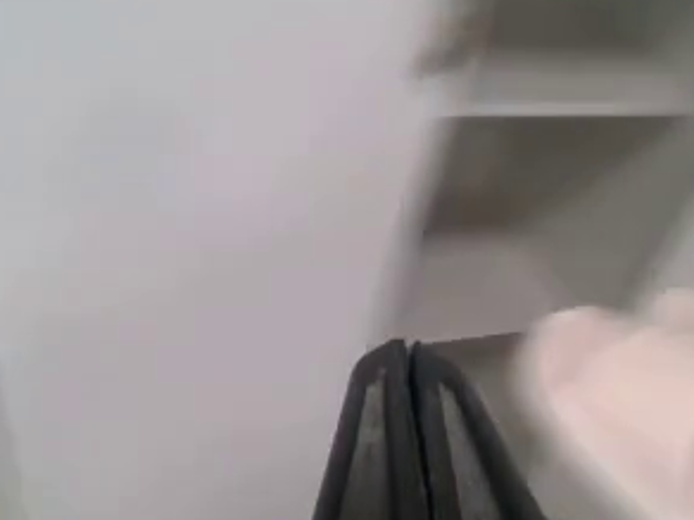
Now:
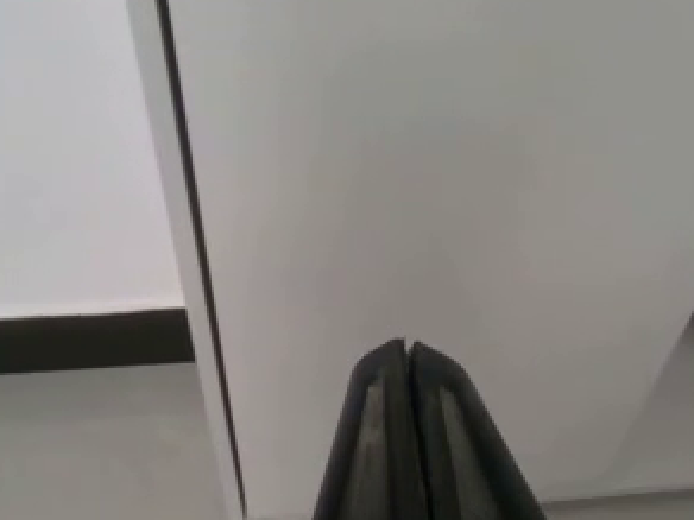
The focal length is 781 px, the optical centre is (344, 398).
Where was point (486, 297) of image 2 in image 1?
out of view
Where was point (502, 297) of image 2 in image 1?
out of view
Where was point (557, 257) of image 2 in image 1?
out of view
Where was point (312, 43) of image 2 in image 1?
[20, 514]
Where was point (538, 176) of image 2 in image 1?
out of view
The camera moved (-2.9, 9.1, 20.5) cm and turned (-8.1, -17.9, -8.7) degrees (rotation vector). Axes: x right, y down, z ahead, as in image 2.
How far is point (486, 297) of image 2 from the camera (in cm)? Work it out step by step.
Same point in image 1: out of view, so can't triangulate
Estimated depth ~ 32.7 cm
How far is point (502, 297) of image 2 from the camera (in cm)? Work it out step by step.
Same point in image 1: out of view, so can't triangulate
Estimated depth ~ 32.8 cm
